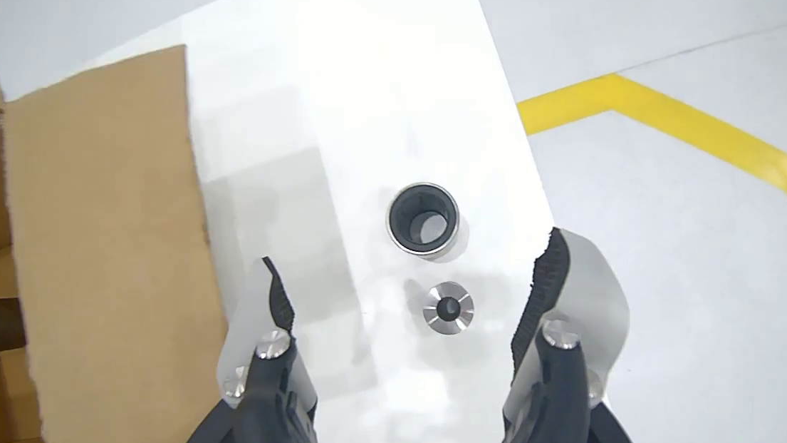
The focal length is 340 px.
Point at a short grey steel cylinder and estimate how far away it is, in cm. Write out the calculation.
Pixel: (449, 302)
Opposite edges: (430, 290), (466, 327)
Size in the image = sqrt((466 - 430)^2 + (327 - 290)^2) = 52 px
Real size ≈ 3.8 cm
Depth = focal length * real size / size in the image = 340 * 3.8 / 52 = 24.8 cm
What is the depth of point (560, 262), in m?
0.097
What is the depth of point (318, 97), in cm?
32.8
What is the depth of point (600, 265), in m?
0.093
